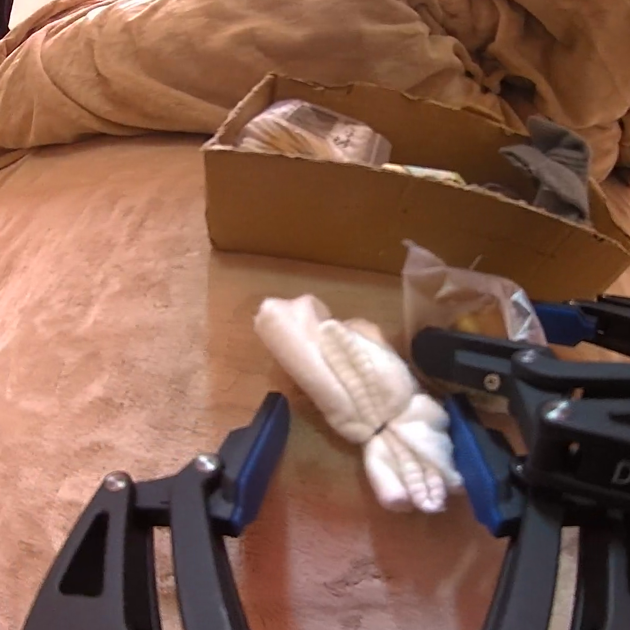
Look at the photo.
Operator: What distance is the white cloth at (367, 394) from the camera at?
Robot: 10 centimeters.
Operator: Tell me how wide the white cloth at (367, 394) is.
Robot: 3 centimeters.
